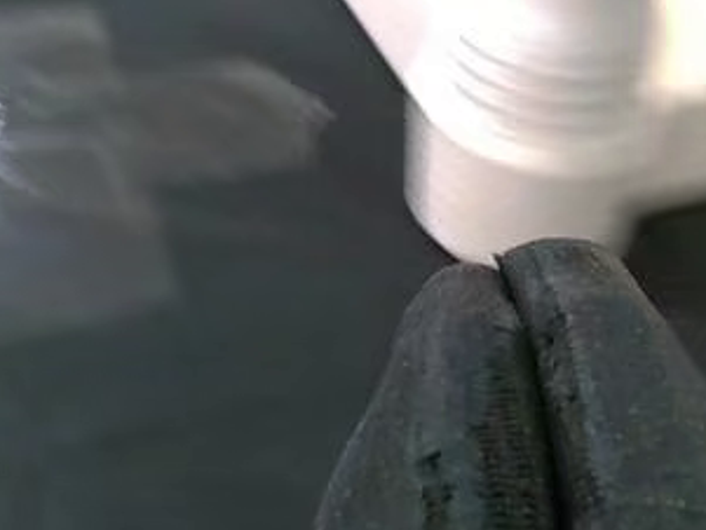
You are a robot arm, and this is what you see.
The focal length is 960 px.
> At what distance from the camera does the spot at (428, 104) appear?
The spot at (428, 104) sits 9.4 in from the camera.
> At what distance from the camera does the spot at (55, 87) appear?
The spot at (55, 87) sits 11.9 in from the camera.
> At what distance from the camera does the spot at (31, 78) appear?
The spot at (31, 78) sits 12.0 in from the camera.
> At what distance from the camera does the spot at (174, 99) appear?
The spot at (174, 99) sits 11.8 in from the camera.
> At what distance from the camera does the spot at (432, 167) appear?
The spot at (432, 167) sits 9.6 in from the camera.
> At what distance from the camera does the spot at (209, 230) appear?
The spot at (209, 230) sits 10.0 in from the camera.
